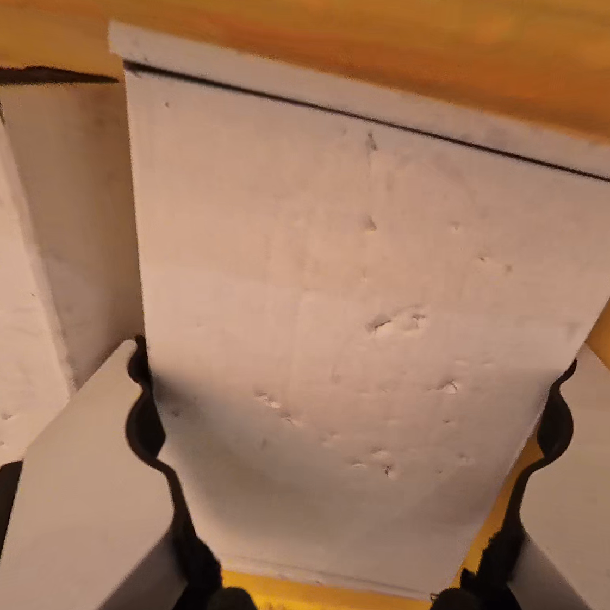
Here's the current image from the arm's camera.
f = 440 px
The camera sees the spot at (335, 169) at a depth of 87 mm.
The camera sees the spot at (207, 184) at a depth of 92 mm.
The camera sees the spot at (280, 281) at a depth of 99 mm.
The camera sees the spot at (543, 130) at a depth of 77 mm.
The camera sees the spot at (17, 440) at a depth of 141 mm.
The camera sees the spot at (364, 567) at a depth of 144 mm.
